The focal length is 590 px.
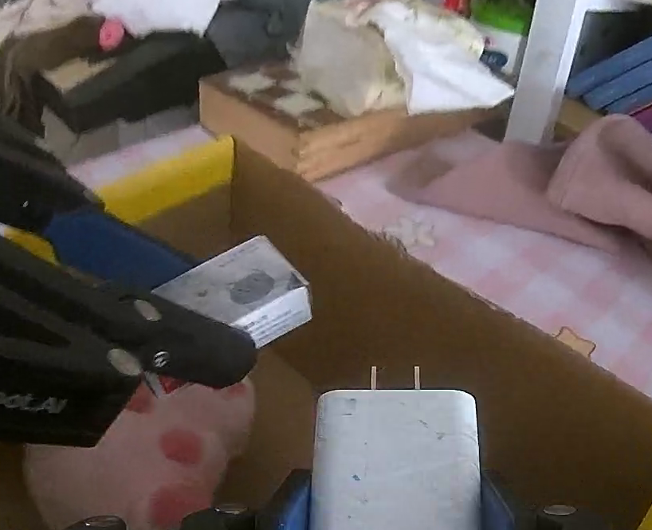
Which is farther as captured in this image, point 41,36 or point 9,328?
point 41,36

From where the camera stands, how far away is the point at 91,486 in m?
0.19

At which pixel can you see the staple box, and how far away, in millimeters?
(241, 288), 176 millimeters

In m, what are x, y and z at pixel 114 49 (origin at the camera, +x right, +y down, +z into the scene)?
(-0.254, -0.260, 0.645)

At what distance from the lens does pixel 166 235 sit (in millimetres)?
265

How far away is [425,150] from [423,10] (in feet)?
0.41

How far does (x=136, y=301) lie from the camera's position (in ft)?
0.41

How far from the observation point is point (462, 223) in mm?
434

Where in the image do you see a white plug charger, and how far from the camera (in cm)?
(397,490), 12.3 cm

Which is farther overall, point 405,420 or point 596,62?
point 596,62

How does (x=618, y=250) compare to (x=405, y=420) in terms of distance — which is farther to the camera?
(x=618, y=250)

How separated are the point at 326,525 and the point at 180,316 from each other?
58mm

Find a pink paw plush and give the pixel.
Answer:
[174,458]

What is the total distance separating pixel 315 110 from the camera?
1.502ft

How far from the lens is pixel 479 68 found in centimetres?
41.9

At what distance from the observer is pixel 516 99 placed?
0.51 m

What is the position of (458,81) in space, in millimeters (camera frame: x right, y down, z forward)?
(89, -130, 396)

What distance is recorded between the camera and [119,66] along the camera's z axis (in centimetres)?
60.7

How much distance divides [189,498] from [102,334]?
0.350ft

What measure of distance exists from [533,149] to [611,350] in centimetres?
17.8
